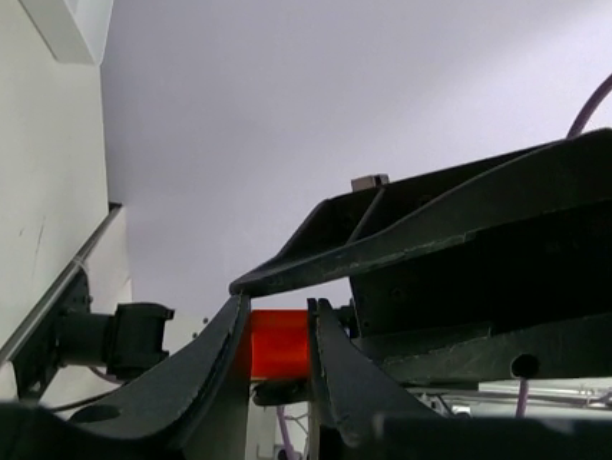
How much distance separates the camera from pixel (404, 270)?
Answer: about 20.2cm
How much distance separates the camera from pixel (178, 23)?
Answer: about 77.2cm
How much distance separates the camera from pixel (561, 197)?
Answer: about 16.6cm
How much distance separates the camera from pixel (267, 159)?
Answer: about 86.1cm
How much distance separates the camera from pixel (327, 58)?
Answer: about 79.7cm
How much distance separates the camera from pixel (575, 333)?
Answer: about 16.7cm
